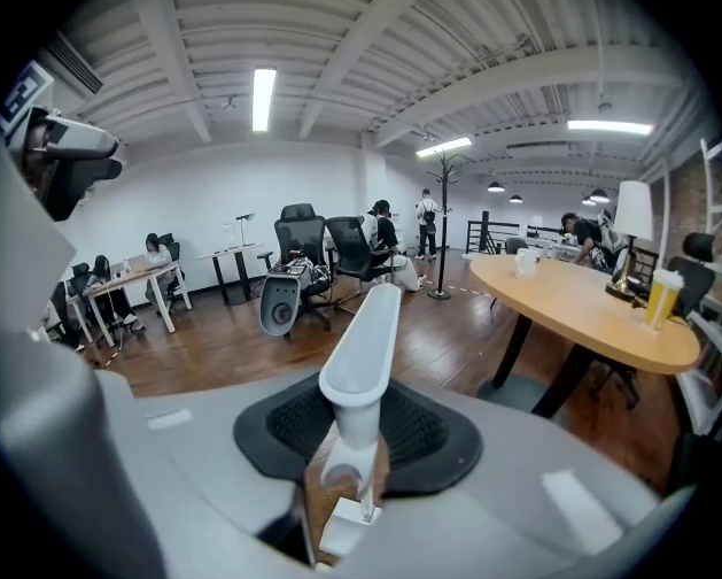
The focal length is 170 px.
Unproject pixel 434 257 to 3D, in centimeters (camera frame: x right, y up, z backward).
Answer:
(174.2, 74.2, -387.8)

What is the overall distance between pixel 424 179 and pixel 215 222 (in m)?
4.852

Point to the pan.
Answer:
(338,524)

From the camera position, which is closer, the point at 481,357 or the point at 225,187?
the point at 481,357

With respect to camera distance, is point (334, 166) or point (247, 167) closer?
point (247, 167)

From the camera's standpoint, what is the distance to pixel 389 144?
10.632 feet

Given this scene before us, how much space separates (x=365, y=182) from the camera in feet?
10.387

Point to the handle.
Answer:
(367, 338)

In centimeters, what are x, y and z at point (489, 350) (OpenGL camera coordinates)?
(94.0, -45.7, -106.7)

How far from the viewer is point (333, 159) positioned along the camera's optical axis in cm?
287.4

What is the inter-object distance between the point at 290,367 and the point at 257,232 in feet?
8.405

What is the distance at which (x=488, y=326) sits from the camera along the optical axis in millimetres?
1333

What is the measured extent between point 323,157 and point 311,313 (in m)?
3.003

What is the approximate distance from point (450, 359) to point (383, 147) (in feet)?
13.947

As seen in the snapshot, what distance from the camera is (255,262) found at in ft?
9.167

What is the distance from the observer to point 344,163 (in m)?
3.026

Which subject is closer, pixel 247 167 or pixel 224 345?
pixel 224 345

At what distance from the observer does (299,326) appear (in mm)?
1529

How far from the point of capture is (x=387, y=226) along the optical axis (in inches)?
64.01
